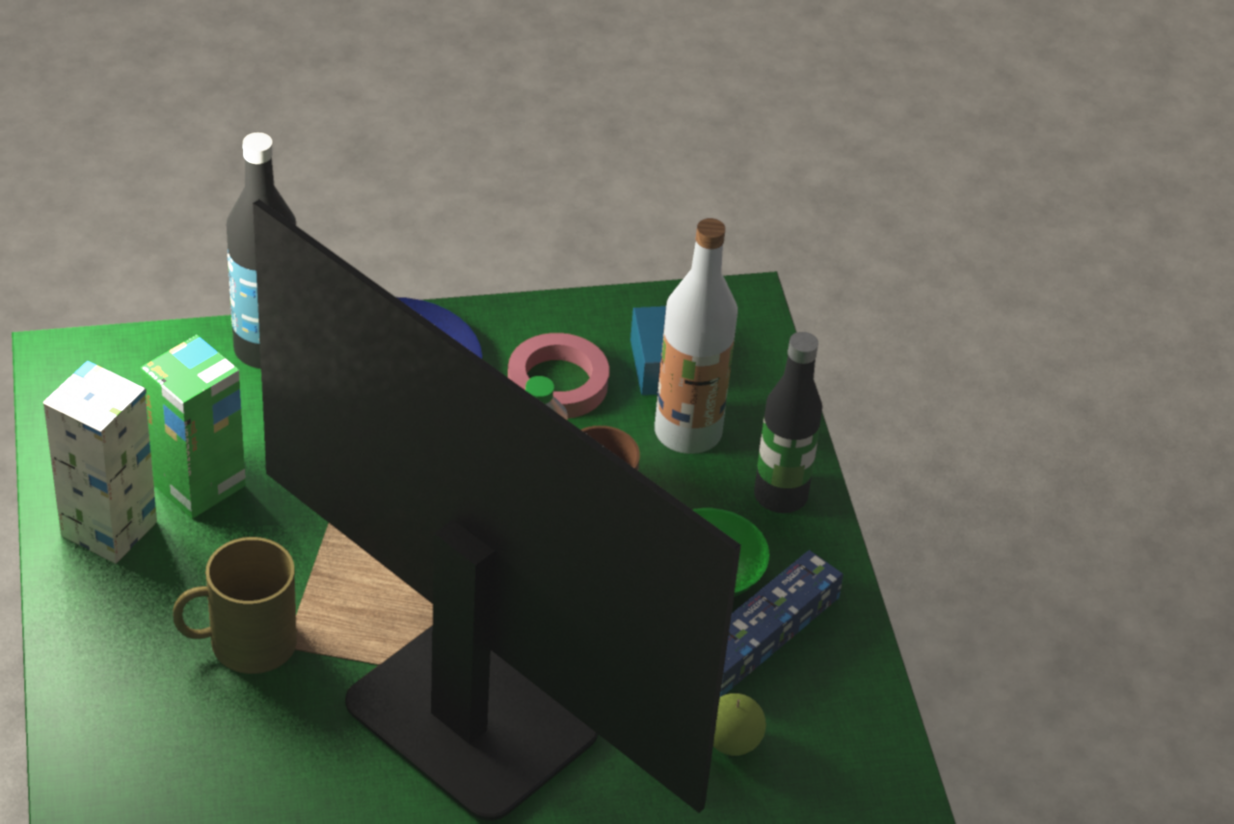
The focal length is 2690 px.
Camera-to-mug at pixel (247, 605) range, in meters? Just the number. 2.66
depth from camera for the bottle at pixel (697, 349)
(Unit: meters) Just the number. 2.88
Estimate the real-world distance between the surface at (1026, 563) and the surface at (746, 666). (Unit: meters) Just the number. 1.35
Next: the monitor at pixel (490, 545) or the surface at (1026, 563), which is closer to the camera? monitor at pixel (490, 545)
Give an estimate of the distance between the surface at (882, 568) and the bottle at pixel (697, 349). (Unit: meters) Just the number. 1.20
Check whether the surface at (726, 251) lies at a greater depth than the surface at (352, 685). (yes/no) Yes.
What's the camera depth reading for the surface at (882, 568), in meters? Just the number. 4.00
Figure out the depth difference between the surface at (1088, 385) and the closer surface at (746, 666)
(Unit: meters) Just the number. 1.54
